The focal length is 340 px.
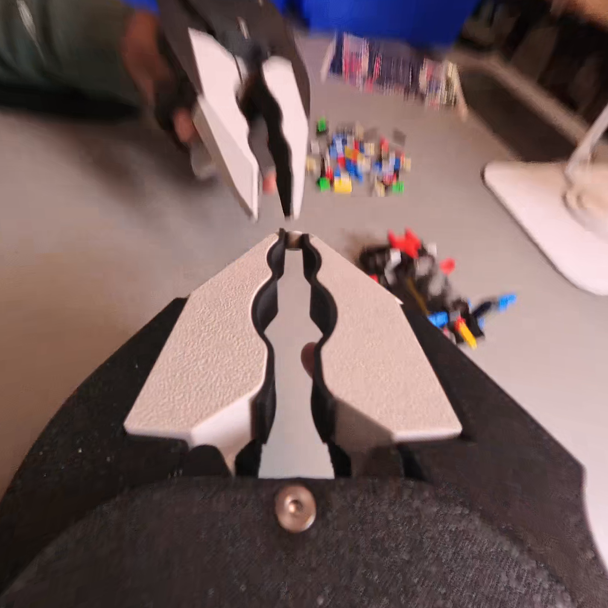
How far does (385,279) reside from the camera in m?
0.250

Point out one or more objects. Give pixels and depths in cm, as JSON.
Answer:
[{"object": "instruction booklet", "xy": [388, 70], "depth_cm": 47.7}, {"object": "small grey bush", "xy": [294, 239], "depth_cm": 14.4}]

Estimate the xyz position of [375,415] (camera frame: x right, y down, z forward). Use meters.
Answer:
(0.014, 0.021, 0.069)

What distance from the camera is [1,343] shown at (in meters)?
0.183

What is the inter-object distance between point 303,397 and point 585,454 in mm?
170

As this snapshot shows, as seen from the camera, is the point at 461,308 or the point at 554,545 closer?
the point at 554,545

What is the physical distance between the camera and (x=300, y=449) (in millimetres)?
187

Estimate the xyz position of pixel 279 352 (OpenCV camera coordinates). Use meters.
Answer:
(-0.015, 0.028, 0.212)

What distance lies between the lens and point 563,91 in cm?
159.7

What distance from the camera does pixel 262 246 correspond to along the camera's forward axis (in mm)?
118

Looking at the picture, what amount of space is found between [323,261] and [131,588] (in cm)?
8.7

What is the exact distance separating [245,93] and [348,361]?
0.713 feet

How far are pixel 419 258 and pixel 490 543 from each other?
8.08 inches

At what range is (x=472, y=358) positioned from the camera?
238 mm

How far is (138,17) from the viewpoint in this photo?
21.5cm

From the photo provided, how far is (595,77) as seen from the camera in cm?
151.9
